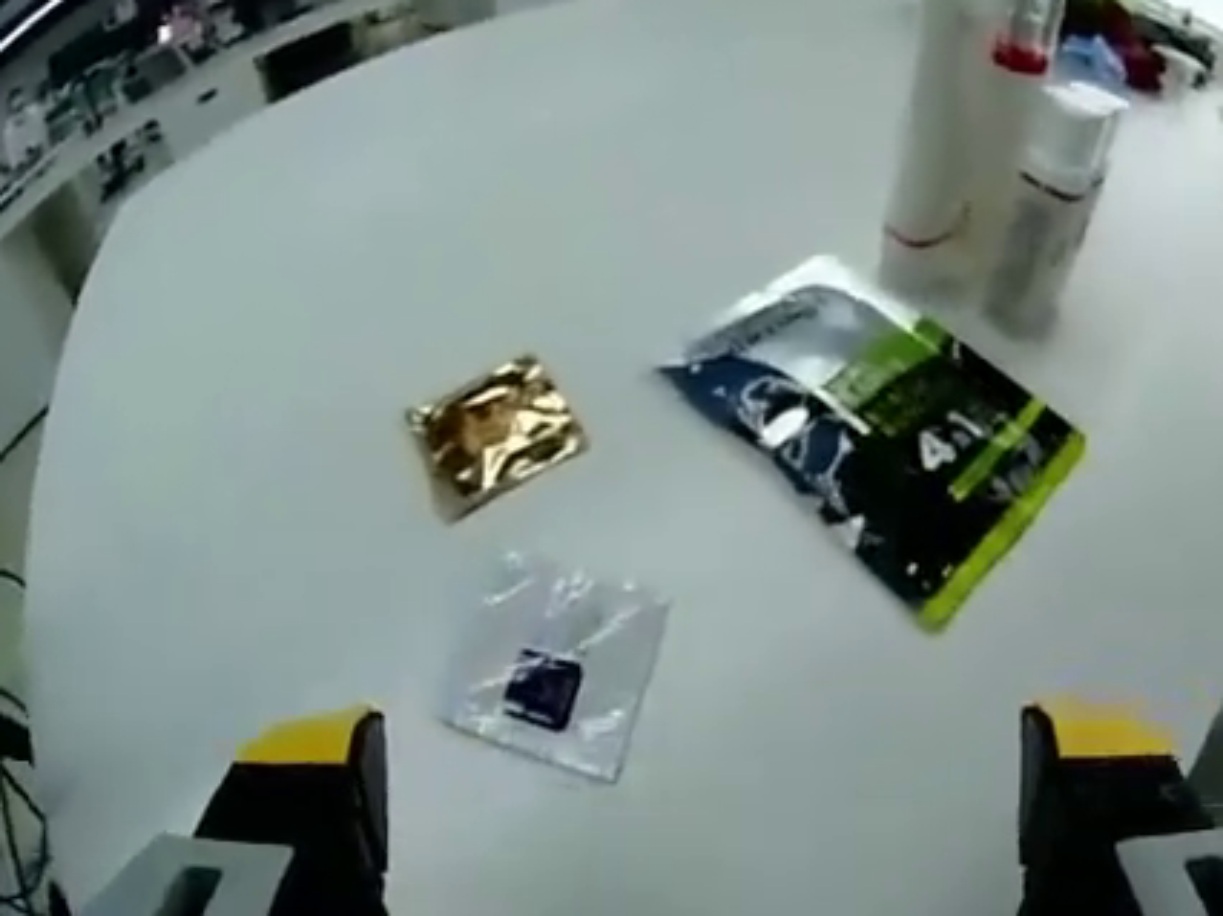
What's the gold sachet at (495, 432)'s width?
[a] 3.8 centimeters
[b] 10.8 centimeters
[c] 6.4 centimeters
[c] 6.4 centimeters
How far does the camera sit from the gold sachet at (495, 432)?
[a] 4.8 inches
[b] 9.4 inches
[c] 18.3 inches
[b] 9.4 inches
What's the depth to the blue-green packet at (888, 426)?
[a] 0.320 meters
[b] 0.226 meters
[b] 0.226 meters
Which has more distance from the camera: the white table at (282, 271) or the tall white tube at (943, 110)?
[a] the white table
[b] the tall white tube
[a] the white table
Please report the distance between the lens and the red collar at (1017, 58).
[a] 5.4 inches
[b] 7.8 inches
[b] 7.8 inches
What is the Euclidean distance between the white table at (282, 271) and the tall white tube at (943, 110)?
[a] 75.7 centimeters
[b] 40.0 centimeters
[b] 40.0 centimeters
